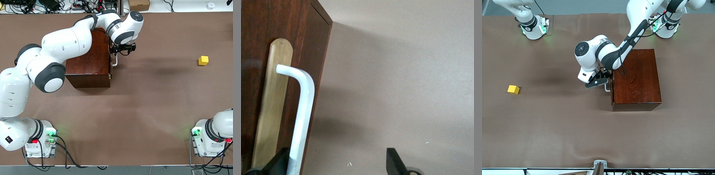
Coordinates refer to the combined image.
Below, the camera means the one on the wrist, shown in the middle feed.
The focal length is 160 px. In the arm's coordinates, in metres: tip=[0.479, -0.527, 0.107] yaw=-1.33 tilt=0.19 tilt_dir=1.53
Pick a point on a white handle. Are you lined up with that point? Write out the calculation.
White handle: pixel (300, 126)
Going straight down, the gripper lands at: (355, 128)
Gap right in the image ≈ -0.021 m
Gap up in the image ≈ 0.039 m
Image right, in the arm's axes = (cos(yaw), sin(yaw)) = (cos(-1.33), sin(-1.33)) = (0.238, -0.971)
Image up, in the arm's axes = (-sin(yaw), cos(yaw)) = (0.971, 0.238)
Move = gap right × image right + gap up × image up = -0.021 × (0.238, -0.971) + 0.039 × (0.971, 0.238) = (0.033, 0.030) m
Target = tip + move = (0.479, -0.527) + (0.033, 0.030) = (0.512, -0.497) m
Distance to move = √(0.033² + 0.030²) = 0.045 m
Lined up (within 0.02 m)? 0.045 ≥ 0.02, so no
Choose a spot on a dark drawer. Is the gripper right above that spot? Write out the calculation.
Dark drawer: pixel (267, 114)
Going straight down, the gripper lands at: (355, 128)
Gap right in the image ≈ -0.057 m
Gap up in the image ≈ 0.047 m
Image right, in the arm's axes = (cos(yaw), sin(yaw)) = (cos(-1.33), sin(-1.33)) = (0.238, -0.971)
Image up, in the arm's axes = (-sin(yaw), cos(yaw)) = (0.971, 0.238)
Move = gap right × image right + gap up × image up = -0.057 × (0.238, -0.971) + 0.047 × (0.971, 0.238) = (0.032, 0.067) m
Target = tip + move = (0.479, -0.527) + (0.032, 0.067) = (0.511, -0.460) m
Distance to move = √(0.032² + 0.067²) = 0.074 m
Lined up (within 0.02 m)? 0.074 ≥ 0.02, so no
